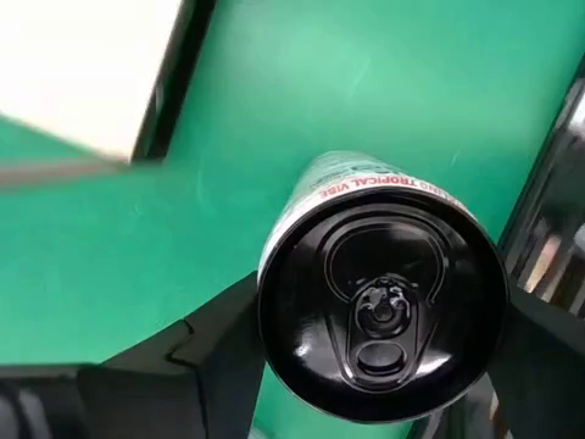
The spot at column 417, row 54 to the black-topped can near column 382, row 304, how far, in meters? 0.198 meters
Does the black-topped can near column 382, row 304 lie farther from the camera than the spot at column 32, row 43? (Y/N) N
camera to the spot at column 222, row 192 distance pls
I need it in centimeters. 25.5 centimeters
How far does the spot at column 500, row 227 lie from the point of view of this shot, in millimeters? 254 millimeters
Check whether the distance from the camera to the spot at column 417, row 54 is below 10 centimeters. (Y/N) N
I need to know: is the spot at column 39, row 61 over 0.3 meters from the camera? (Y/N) N
